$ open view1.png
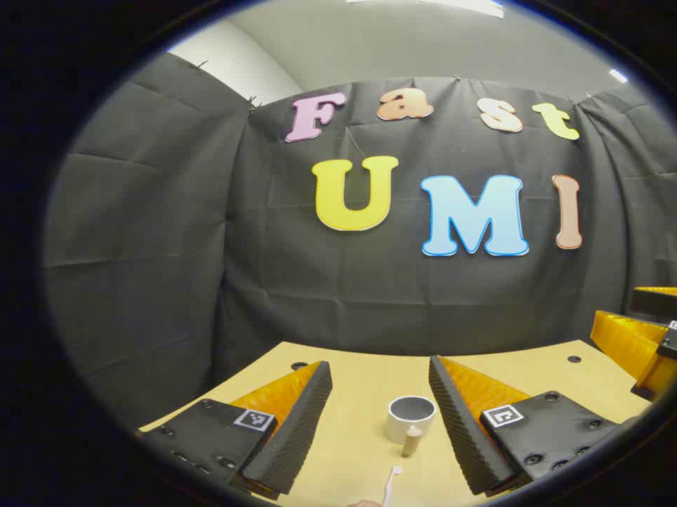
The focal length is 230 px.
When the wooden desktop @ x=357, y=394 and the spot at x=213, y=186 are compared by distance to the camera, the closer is the wooden desktop @ x=357, y=394.
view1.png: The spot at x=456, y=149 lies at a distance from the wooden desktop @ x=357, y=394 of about 93 cm.
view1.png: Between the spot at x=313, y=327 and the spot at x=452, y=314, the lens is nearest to the spot at x=452, y=314.
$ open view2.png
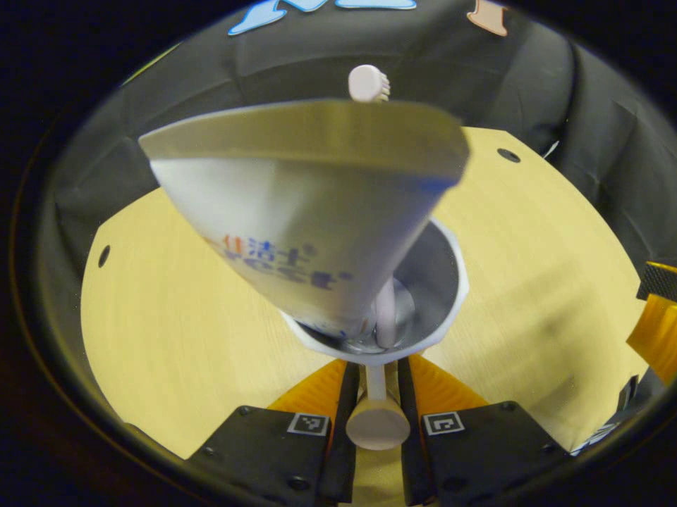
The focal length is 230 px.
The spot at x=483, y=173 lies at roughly 25 cm from the camera.
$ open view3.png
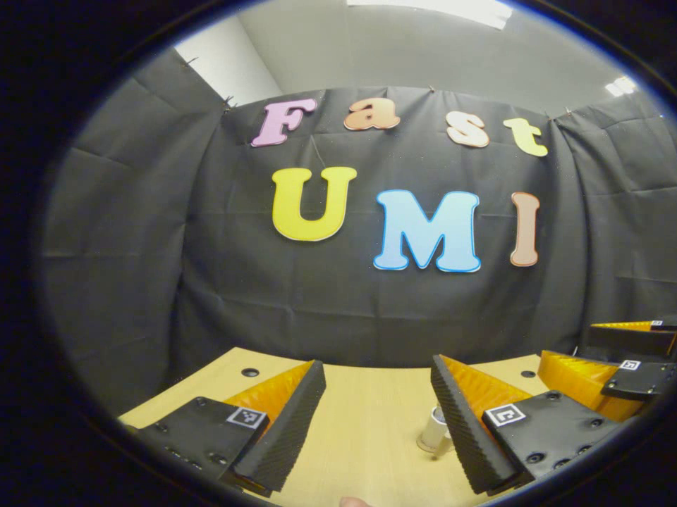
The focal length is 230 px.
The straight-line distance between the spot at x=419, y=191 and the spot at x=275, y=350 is 81 cm.
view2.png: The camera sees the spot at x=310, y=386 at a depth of 9 cm.
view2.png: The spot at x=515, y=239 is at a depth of 19 cm.
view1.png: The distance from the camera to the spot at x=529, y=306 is 56 cm.
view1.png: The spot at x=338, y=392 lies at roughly 47 cm from the camera.
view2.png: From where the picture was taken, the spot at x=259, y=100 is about 36 cm away.
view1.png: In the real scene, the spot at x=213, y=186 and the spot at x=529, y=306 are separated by 139 cm, point to point.
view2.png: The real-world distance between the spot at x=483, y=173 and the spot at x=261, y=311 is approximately 34 cm.
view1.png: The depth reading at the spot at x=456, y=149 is 64 cm.
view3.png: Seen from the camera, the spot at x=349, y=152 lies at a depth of 73 cm.
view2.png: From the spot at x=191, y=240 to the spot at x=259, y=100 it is 37 cm.
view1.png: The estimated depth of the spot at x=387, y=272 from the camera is 74 cm.
